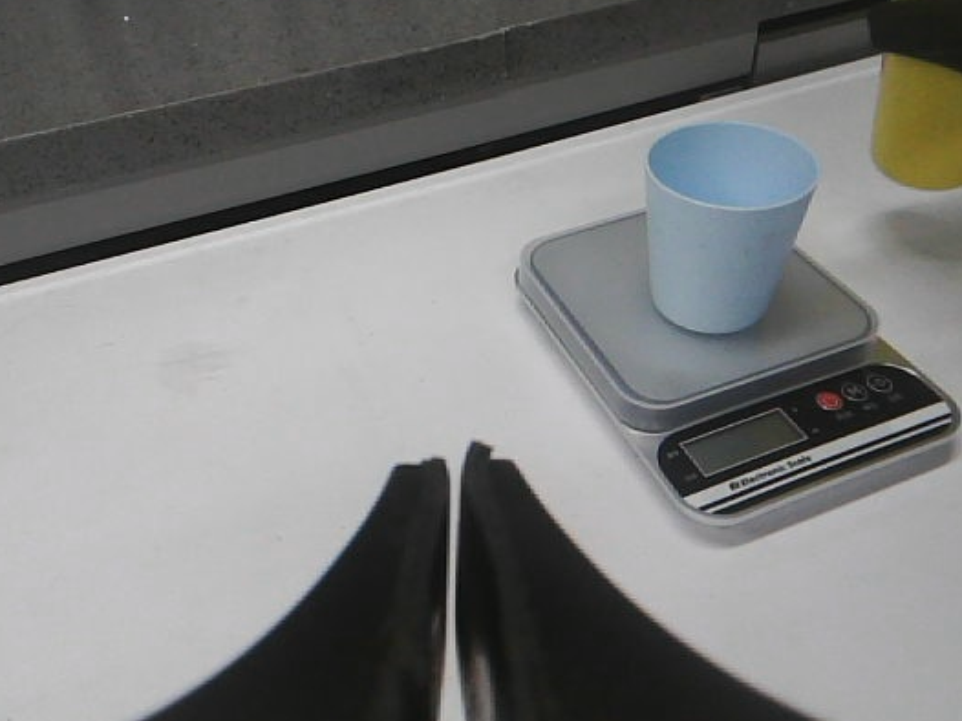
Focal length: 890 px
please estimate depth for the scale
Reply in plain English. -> The camera sees the scale at a depth of 16.5 inches.
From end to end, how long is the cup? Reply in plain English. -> The span of the cup along its longest direction is 4.0 inches.
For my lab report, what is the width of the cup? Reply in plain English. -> The cup is approximately 2.6 inches in width.
